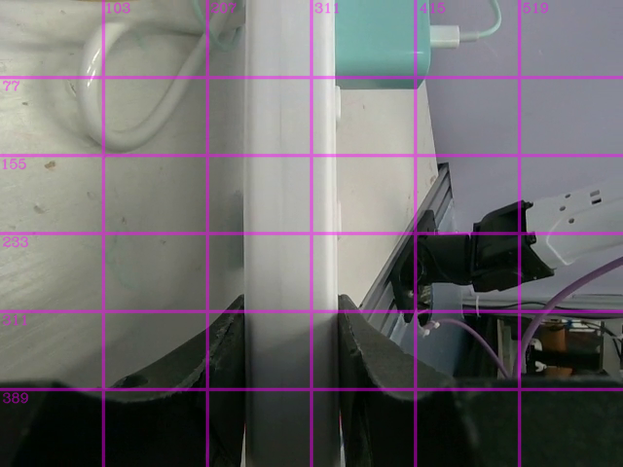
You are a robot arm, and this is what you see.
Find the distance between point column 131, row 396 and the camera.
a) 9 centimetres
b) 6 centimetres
b
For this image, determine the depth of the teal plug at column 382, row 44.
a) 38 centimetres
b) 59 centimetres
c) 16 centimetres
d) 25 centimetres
c
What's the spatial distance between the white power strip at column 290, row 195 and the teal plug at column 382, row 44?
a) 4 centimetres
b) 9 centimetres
b
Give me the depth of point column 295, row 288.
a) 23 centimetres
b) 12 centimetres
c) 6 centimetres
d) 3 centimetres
b
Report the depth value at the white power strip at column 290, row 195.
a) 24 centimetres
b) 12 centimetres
b
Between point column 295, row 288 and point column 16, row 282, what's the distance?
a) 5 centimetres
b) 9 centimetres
b
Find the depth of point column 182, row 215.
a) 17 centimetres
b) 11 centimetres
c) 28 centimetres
a
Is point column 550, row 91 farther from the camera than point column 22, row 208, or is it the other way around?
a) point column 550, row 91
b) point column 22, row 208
a
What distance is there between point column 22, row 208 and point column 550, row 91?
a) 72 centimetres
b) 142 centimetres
a
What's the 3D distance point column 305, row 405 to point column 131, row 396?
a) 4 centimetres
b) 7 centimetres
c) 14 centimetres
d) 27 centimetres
b
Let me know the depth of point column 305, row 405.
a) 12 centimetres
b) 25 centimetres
a
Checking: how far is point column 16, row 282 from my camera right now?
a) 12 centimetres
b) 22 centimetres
a
